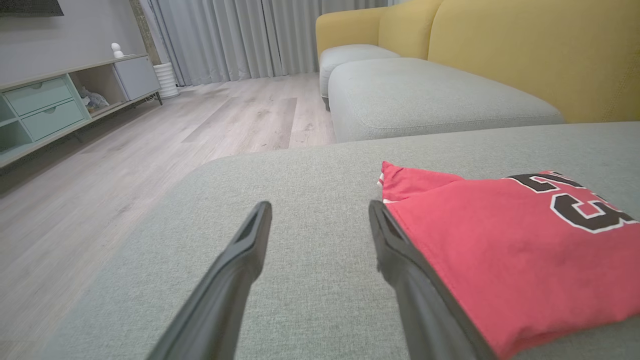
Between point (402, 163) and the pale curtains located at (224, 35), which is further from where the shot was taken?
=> the pale curtains located at (224, 35)
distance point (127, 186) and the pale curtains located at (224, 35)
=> 2.81m
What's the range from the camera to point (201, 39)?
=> 3.11m
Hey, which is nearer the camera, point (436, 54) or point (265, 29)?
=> point (436, 54)
